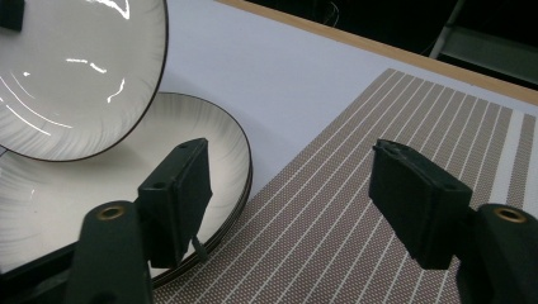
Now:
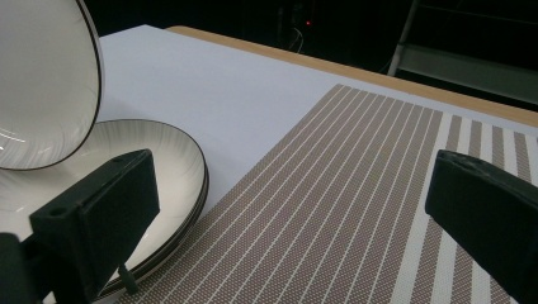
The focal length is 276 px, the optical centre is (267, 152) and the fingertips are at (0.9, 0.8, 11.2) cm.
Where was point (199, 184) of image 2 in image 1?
[245, 171]
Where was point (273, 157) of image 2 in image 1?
[319, 145]
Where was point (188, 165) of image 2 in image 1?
[229, 148]
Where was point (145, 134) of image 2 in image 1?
[181, 109]
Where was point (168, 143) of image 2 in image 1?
[206, 121]
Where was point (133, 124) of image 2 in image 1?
[170, 98]
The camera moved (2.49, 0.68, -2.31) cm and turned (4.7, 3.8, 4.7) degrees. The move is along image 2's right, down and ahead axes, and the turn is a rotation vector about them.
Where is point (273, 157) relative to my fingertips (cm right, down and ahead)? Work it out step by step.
In image 1: (319, 145)
Lens distortion: small
Without the rotation = (319, 145) rotated by (-4.7, -3.8, -4.7) degrees = (300, 164)
Shift in x = 300 - 273 = 27 px
Pixels from centre = 300 - 267 = 33 px
Depth = (focal length * move right - pixels from centre * move ahead) / shift = (276 * 2.49 - 33 * (-2.31)) / 27 = (687.24 - (-76.23)) / 27 = 763.47 / 27 = 28.3 cm
Right of the camera = (x - centre x) * depth / focal length = (273 - 267) * 28.3 / 276 = 0.6 cm
Down from the camera = (y - centre y) * depth / focal length = (157 - 152) * 28.3 / 276 = 0.5 cm
From the fingertips = (right, down, depth) - fingertips = (0.6, 0.5, 28.3) - (0.9, 0.8, 11.2) = (-0.3, -0.3, 17.1) cm
Between the fingers? no
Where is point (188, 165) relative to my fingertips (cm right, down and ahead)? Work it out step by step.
In image 1: (229, 148)
Lens distortion: small
Without the rotation = (229, 148) rotated by (-4.7, -3.8, -4.7) degrees = (211, 175)
Shift in x = 211 - 188 = 23 px
Pixels from centre = 211 - 267 = -56 px
Depth = (focal length * move right - pixels from centre * move ahead) / shift = (276 * 2.49 - (-56) * (-2.31)) / 23 = (687.24 - 129.36) / 23 = 557.88 / 23 = 24.3 cm
Right of the camera = (x - centre x) * depth / focal length = (188 - 267) * 24.3 / 276 = -7.0 cm
Down from the camera = (y - centre y) * depth / focal length = (165 - 152) * 24.3 / 276 = 1.1 cm
From the fingertips = (right, down, depth) - fingertips = (-7.0, 1.1, 24.3) - (0.9, 0.8, 11.2) = (-7.9, 0.3, 13.1) cm
Between the fingers? no
